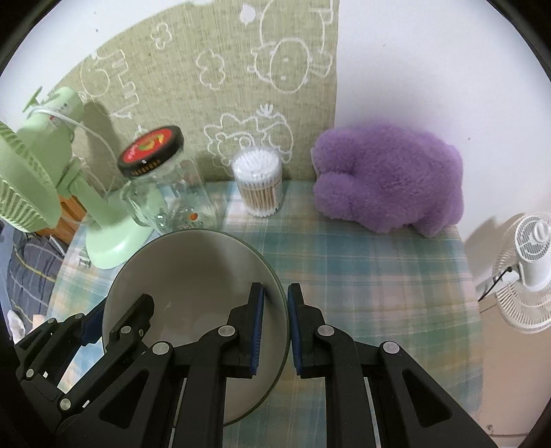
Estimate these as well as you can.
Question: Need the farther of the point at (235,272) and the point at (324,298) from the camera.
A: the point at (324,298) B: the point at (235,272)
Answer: A

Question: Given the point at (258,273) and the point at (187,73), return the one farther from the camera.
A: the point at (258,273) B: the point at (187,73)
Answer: B

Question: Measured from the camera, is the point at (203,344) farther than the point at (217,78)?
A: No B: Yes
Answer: A

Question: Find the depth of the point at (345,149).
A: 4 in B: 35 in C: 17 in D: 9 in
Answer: D

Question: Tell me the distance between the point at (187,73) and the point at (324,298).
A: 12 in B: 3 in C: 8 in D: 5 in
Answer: A

